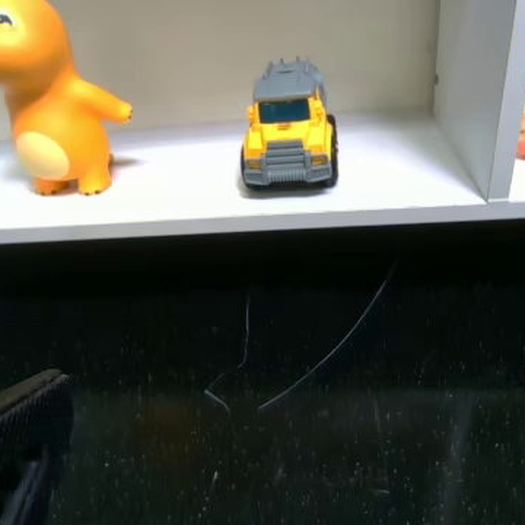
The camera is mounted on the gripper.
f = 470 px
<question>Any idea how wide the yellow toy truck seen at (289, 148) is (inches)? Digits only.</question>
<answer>2.3</answer>
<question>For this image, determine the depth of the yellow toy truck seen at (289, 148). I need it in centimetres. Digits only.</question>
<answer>29.5</answer>
